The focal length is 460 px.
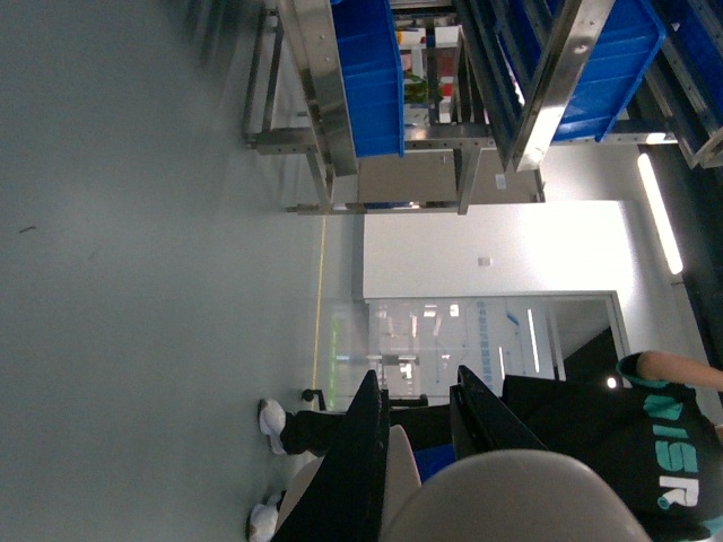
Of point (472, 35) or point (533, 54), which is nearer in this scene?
point (533, 54)

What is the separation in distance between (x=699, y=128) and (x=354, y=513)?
172.1cm

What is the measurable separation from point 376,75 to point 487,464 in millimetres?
1170

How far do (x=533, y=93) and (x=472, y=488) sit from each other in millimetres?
1231

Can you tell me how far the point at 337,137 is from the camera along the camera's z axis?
4.174ft

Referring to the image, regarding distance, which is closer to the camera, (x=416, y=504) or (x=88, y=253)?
(x=416, y=504)

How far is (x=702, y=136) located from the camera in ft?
4.488

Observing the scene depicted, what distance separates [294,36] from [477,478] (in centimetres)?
106.3

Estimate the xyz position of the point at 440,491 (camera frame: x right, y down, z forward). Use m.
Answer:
(0.010, 0.032, 0.070)

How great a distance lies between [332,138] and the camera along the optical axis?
4.186 feet

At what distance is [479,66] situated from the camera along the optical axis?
1.559 metres

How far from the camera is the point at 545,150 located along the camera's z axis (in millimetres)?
1326

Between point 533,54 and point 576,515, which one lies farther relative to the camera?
point 533,54

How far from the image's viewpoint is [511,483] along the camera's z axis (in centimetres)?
6.9

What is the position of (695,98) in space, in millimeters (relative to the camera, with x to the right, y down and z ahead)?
(981, -565, 1378)

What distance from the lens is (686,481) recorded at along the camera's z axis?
1283mm

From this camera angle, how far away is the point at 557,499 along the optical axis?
0.066 metres

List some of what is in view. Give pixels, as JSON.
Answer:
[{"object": "cream handle", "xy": [398, 480]}]
